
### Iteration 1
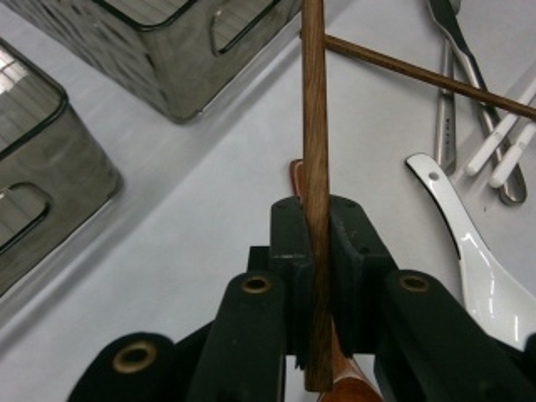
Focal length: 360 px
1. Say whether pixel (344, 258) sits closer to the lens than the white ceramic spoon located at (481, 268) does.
yes
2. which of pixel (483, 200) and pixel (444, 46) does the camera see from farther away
Depth comparison of pixel (483, 200) and pixel (444, 46): the farther is pixel (444, 46).
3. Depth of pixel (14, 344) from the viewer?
From where the picture was taken, pixel (14, 344) is about 18 cm away.
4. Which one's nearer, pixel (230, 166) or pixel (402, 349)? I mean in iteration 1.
Checking pixel (230, 166) against pixel (402, 349), the one with less depth is pixel (402, 349).

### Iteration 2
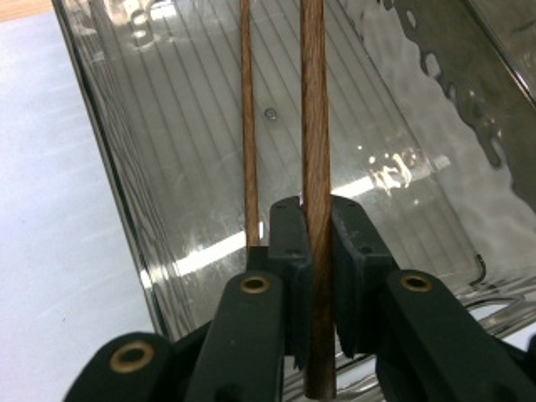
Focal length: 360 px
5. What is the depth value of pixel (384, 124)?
From the viewpoint of this photo, pixel (384, 124) is 21 cm away.

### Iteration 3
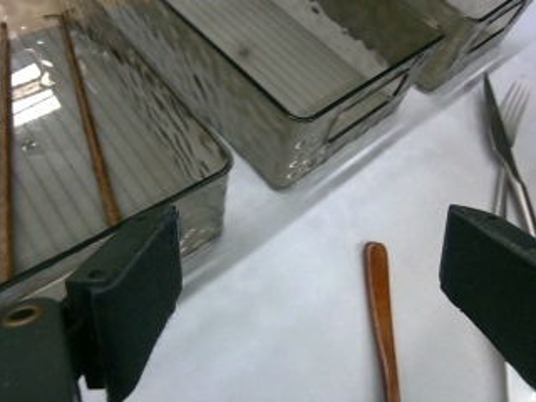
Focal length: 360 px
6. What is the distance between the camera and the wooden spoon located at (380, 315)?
Measured from the camera, the wooden spoon located at (380, 315) is 22 cm away.
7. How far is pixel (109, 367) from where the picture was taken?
From where the picture was taken, pixel (109, 367) is about 7 cm away.

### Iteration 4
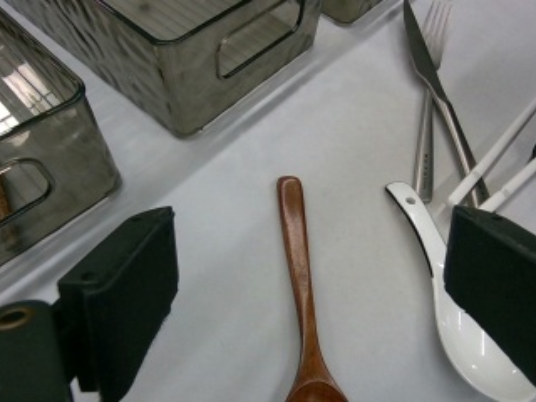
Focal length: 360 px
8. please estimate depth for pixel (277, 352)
From the viewpoint of this photo, pixel (277, 352) is 19 cm away.
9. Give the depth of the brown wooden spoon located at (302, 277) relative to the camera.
Relative to the camera, the brown wooden spoon located at (302, 277) sits at a depth of 20 cm.
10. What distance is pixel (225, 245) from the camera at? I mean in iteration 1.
The estimated depth of pixel (225, 245) from the camera is 20 cm.
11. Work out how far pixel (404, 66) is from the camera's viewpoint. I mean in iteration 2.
From where the picture was taken, pixel (404, 66) is about 20 cm away.
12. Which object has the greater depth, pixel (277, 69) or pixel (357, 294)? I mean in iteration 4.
Between pixel (277, 69) and pixel (357, 294), the more distant from the lens is pixel (277, 69).
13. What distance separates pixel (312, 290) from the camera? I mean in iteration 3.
The distance between the lens and pixel (312, 290) is 23 cm.
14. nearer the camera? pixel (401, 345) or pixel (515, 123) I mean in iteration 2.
Of pixel (401, 345) and pixel (515, 123), the one in front from the camera's view is pixel (401, 345).
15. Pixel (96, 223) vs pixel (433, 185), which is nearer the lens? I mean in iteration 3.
Between pixel (433, 185) and pixel (96, 223), the nearer to the camera turns out to be pixel (96, 223).
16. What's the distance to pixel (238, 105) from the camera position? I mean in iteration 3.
The range from the camera to pixel (238, 105) is 23 cm.
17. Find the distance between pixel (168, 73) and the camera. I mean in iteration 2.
Looking through the camera, pixel (168, 73) is about 21 cm away.
